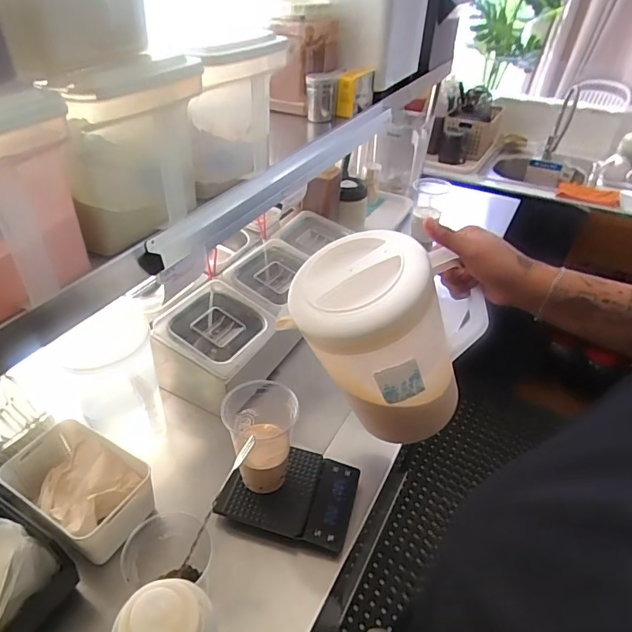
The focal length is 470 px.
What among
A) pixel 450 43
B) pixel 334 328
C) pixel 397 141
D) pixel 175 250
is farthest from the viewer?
pixel 397 141

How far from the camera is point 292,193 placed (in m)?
0.745

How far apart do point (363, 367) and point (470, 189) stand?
113.7cm

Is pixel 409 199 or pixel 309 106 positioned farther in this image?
pixel 409 199

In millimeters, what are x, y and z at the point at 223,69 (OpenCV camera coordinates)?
(-102, -268, 518)

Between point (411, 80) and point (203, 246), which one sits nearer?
point (203, 246)

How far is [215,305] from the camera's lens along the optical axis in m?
0.832

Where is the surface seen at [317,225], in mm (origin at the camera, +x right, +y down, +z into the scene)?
(1, -208, 1095)

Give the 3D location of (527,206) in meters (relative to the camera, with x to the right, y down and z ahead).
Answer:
(0.608, -0.315, 1.410)

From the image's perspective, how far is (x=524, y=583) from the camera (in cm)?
29.6

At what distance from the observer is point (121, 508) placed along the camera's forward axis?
1.833ft

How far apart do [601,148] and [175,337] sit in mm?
1673

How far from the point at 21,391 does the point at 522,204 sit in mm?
1340

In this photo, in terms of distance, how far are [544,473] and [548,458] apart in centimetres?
2.3

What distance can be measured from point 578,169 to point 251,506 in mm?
1661

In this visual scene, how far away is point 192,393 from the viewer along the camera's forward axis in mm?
783

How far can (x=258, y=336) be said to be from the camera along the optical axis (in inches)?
30.75

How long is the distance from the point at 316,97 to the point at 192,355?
1.712 feet

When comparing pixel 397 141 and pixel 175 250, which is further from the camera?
pixel 397 141

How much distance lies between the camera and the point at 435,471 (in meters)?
0.546

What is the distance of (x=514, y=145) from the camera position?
5.906 feet

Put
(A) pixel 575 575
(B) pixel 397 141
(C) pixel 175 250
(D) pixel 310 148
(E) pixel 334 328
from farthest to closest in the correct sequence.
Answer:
(B) pixel 397 141 > (D) pixel 310 148 > (C) pixel 175 250 > (E) pixel 334 328 > (A) pixel 575 575

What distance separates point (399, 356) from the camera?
501mm
